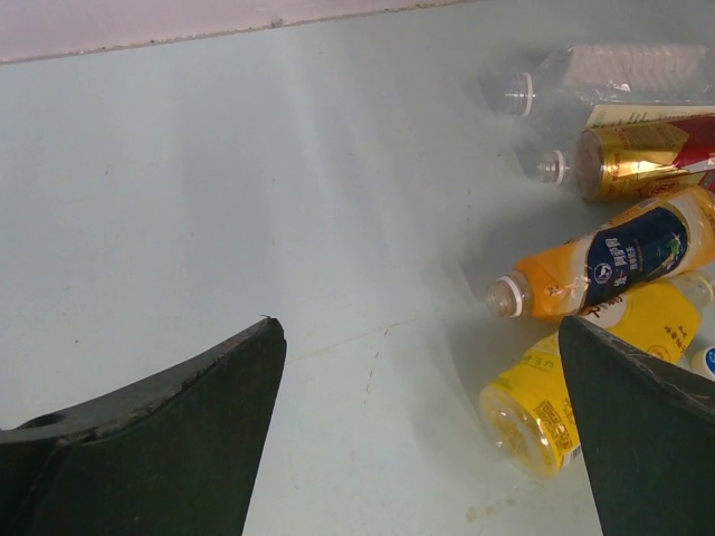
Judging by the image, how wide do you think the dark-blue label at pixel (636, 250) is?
approximately 47 mm
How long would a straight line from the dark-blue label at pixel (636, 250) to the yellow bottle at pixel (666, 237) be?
approximately 31 mm
